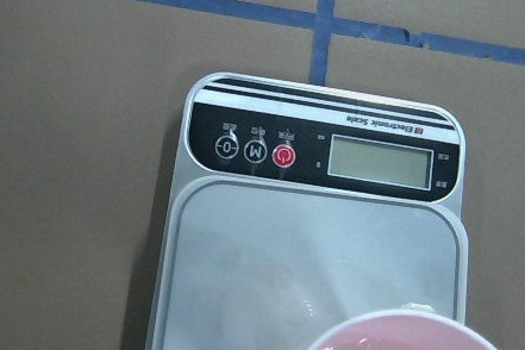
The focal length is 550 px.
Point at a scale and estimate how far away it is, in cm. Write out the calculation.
Location: (314, 207)
Edge pixels: (162, 249), (465, 297)
Size in pixels = sqrt((465 - 162)^2 + (297 - 249)^2) = 307 px
Real size: about 14.8 cm
Distance from the camera = focal length * real size / size in pixels = 550 * 14.8 / 307 = 26.5 cm
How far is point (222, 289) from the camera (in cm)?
25.6
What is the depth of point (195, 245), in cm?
25.7
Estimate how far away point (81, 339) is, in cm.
27.8
